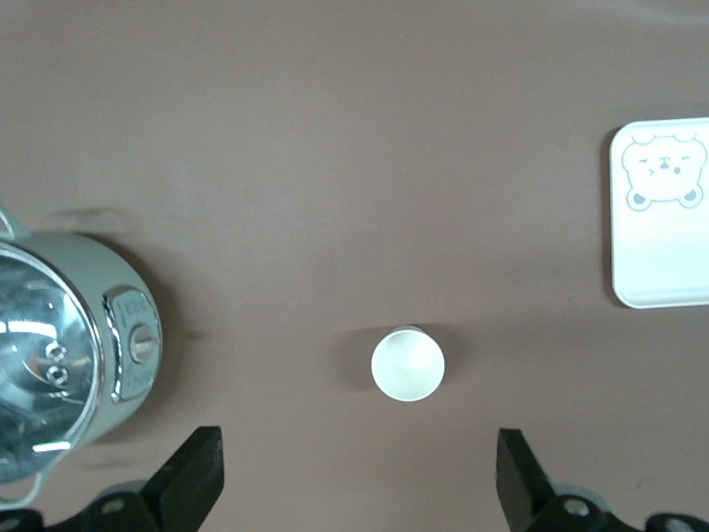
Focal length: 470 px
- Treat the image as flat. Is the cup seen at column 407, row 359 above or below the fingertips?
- above
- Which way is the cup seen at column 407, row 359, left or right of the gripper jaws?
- right
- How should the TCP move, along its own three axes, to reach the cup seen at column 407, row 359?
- 3.1 cm right, 6.4 cm down and 36.6 cm forward
